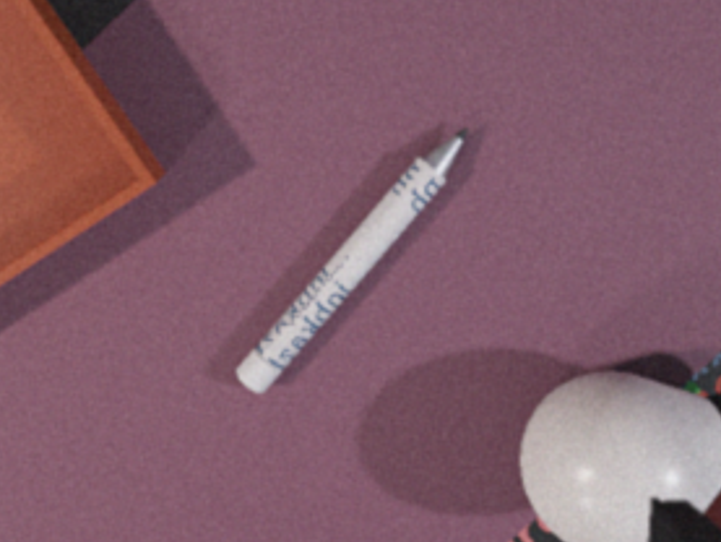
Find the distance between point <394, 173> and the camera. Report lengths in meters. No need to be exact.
Looks like 0.30 m.
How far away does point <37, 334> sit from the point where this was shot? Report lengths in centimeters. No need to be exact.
30 cm from the camera.
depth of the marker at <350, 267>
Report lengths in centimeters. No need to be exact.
It's 29 cm away.
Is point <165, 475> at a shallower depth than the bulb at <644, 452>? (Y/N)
N
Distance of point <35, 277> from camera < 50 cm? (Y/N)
Y
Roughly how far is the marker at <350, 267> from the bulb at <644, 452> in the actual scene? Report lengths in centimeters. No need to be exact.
I'd say 10 cm.
